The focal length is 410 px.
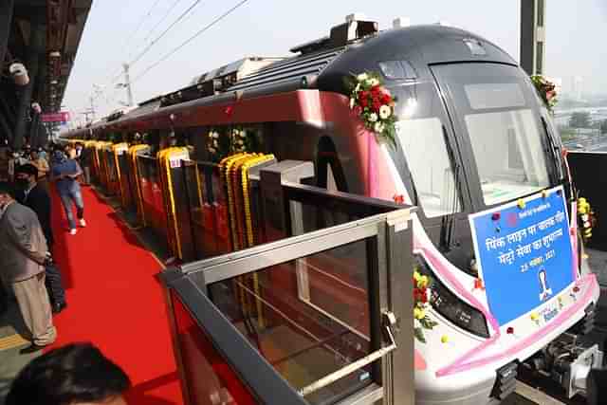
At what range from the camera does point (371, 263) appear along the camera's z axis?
211 centimetres

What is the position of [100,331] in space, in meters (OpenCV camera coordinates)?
(-2.18, 1.38, 4.34)

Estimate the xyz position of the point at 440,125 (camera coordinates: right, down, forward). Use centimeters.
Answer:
(103, -58, 305)

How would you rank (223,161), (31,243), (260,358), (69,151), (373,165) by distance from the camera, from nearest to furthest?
1. (260,358)
2. (373,165)
3. (31,243)
4. (223,161)
5. (69,151)

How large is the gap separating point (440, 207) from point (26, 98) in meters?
21.1

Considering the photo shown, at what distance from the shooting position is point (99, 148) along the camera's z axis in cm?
1602

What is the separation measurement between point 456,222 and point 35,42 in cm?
1538

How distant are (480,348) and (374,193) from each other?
1.26m

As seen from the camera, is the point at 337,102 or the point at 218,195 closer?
the point at 337,102

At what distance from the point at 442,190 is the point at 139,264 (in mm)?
5215

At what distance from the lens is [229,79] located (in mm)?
6488

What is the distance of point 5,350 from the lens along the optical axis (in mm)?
4062

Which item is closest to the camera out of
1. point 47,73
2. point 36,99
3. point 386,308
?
point 386,308

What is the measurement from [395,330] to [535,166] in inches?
87.9

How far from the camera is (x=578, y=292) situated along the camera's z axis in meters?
3.36

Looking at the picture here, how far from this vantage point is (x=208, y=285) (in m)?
1.66

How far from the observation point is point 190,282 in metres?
1.46

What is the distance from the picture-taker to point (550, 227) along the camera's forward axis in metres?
3.25

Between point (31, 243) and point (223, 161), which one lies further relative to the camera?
point (223, 161)

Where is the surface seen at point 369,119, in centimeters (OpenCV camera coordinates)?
(47, -59, 288)

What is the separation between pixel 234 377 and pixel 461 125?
8.84 ft

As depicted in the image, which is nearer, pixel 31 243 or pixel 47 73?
pixel 31 243

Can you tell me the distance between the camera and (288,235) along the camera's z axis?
331 cm
